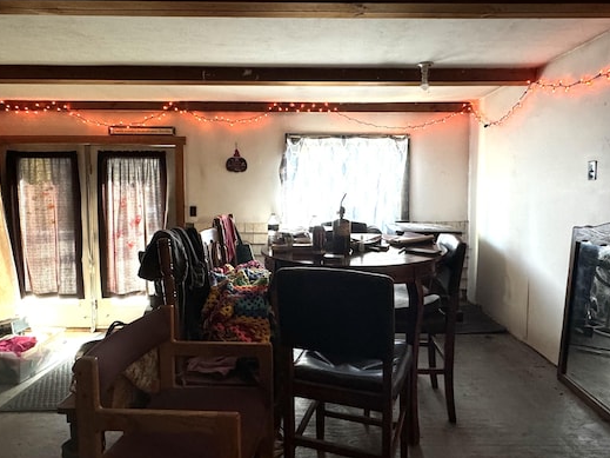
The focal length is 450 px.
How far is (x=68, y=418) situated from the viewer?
1938mm

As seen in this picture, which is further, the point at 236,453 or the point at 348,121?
the point at 348,121

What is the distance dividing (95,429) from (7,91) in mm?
3758

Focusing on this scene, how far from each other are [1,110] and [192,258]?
3.11 m

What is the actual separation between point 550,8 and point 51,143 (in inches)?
174

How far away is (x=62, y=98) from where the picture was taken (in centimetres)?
427

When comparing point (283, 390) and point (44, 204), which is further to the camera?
point (44, 204)

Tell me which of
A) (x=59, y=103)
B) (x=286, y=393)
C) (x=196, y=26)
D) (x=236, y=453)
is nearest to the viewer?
(x=236, y=453)

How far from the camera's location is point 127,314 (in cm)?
468

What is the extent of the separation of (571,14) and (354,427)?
2.35 m

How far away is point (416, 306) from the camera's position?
214 centimetres

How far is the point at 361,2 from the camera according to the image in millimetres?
1869

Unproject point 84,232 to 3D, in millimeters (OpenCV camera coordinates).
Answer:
(-2199, 30, 4541)

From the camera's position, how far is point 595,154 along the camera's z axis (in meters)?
2.63

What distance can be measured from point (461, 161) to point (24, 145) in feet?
14.6

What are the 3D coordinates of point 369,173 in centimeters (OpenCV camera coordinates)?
(68, -58, 461)

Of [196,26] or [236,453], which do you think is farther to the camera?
[196,26]

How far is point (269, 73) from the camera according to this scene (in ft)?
10.6

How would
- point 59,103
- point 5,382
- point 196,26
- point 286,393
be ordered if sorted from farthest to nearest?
1. point 59,103
2. point 5,382
3. point 196,26
4. point 286,393

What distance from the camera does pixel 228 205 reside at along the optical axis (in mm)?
4698

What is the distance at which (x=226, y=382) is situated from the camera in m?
2.49

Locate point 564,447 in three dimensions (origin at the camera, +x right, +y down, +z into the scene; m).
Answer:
(1.31, 1.10, 2.25)

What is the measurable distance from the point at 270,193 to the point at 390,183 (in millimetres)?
1259
